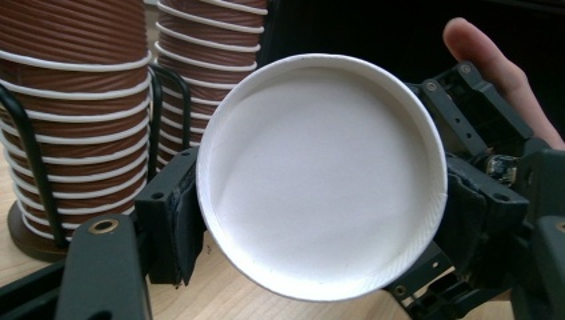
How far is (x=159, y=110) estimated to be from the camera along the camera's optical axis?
213 mm

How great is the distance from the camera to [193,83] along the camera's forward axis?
23.0 centimetres

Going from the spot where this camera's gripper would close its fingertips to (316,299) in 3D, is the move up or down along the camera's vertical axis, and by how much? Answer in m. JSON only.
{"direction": "down", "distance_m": 0.031}

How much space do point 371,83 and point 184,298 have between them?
7.74 inches

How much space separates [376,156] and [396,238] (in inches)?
0.99

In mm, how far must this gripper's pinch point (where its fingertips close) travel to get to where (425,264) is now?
91

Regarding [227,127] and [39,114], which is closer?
[227,127]

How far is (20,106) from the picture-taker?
0.146 metres

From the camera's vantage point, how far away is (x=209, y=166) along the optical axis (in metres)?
0.089

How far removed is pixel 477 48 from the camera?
7.06 inches

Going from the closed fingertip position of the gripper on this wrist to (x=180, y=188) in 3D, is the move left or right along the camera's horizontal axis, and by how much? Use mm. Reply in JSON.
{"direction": "left", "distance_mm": 39}

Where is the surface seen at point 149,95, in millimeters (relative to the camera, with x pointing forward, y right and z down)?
(207, -95, -47)

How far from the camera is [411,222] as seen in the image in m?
0.086

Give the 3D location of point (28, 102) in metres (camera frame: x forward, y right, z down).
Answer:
(0.152, -0.135, -0.031)

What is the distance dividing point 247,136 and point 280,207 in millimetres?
25

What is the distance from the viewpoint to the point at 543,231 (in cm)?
6.3

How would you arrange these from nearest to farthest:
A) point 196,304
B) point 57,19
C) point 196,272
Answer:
1. point 57,19
2. point 196,304
3. point 196,272

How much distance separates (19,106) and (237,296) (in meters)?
0.179

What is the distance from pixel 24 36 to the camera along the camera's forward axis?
0.139 metres

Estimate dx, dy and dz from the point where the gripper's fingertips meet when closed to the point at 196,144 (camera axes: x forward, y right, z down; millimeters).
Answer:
(144, -86, -21)

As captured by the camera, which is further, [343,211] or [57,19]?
[57,19]

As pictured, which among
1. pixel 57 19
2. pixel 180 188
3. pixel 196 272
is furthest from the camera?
pixel 196 272

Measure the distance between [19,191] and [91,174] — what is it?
0.056 meters

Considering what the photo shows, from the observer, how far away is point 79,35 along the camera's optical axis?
0.481 ft

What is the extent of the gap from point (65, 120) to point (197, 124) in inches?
3.96

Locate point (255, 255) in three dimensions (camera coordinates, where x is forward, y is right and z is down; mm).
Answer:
(89, -8, 29)
